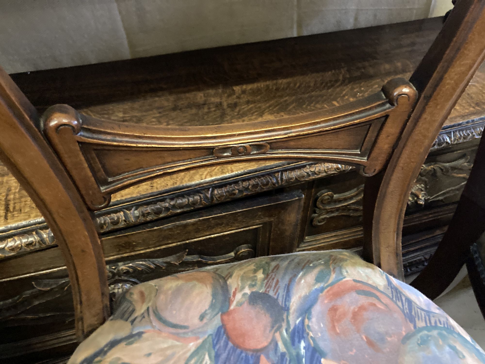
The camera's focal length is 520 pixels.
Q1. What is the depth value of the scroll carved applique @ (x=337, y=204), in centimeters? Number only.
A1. 80

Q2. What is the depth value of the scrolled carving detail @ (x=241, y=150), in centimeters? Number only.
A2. 49

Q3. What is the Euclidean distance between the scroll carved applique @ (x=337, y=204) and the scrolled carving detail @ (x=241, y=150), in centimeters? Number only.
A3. 35

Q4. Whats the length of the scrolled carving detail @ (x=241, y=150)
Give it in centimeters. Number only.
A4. 5

